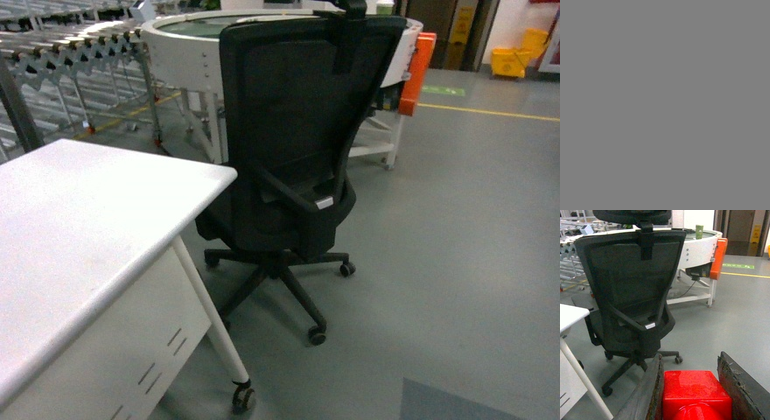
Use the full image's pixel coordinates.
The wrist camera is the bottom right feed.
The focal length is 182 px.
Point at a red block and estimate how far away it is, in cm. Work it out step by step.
Location: (695, 397)
Edge pixels: (662, 398), (731, 398)
Size in pixels = 731 - 662 = 69 px
Real size ≈ 3.0 cm
Distance = focal length × real size / size in pixels = 182 × 3.0 / 69 = 7.9 cm
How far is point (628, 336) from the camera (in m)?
1.012
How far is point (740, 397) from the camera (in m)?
0.070
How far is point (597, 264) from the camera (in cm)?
71.7
